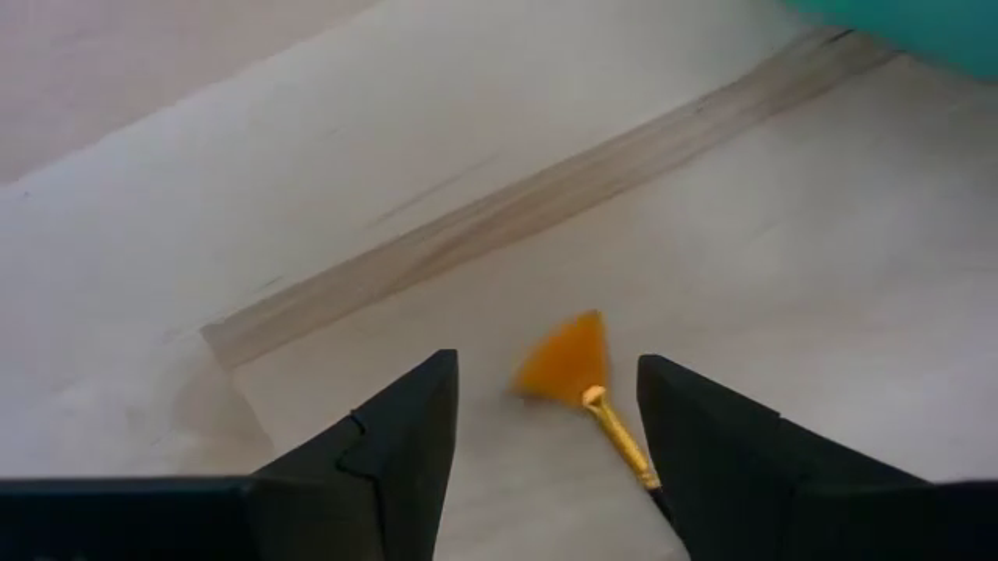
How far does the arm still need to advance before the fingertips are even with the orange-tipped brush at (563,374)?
0.011 metres
